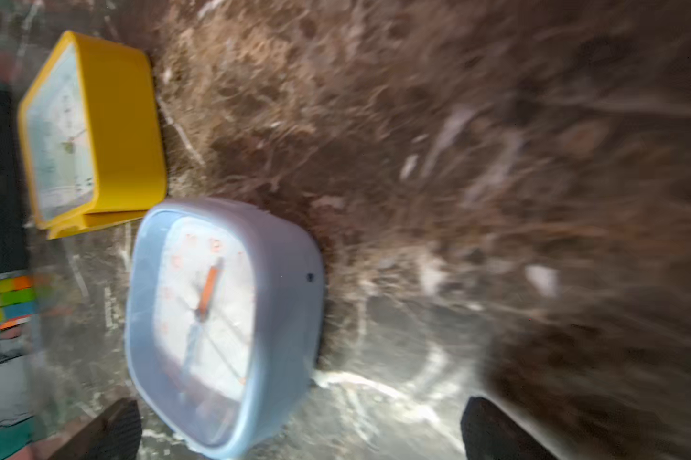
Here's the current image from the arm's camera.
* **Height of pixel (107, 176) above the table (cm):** 4
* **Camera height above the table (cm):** 11
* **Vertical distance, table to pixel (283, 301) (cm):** 3
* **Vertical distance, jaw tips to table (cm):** 4
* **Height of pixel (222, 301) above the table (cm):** 3
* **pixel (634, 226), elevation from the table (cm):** 0
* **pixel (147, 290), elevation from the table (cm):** 4
